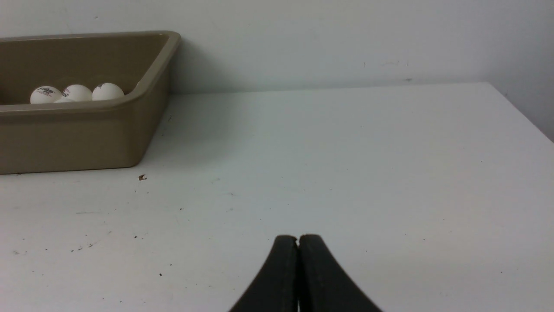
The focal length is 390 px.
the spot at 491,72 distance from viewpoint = 58 centimetres
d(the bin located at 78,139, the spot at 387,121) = 35 centimetres
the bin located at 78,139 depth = 39 centimetres
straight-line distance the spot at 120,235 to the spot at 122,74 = 29 centimetres
